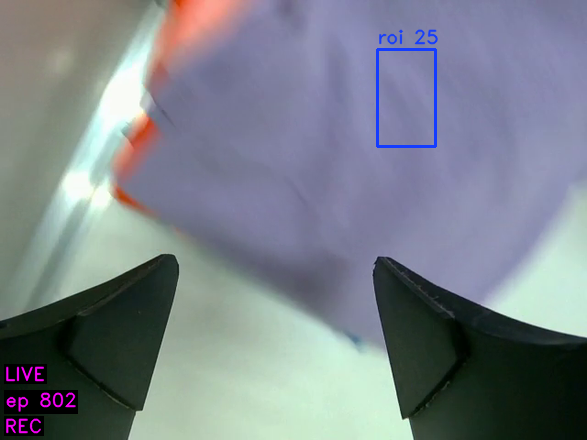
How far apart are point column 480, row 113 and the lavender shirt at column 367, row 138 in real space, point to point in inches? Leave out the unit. 3.9
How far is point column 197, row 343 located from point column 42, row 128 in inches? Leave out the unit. 7.3
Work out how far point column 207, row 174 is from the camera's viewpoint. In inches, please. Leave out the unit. 10.2
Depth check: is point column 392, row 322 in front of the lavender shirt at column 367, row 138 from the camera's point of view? Yes
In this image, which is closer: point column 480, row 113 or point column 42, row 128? point column 42, row 128
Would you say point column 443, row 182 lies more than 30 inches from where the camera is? No
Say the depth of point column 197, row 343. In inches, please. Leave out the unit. 10.6
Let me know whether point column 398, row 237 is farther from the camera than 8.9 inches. Yes
